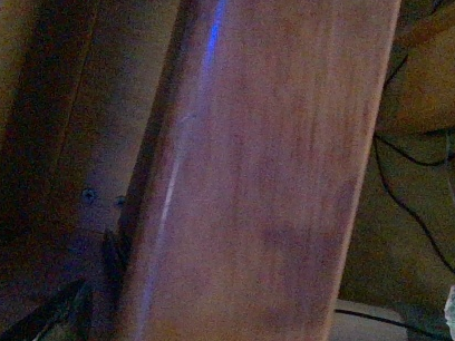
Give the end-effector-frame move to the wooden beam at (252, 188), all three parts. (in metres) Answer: left 0.004, up 0.026 and forward 0.005
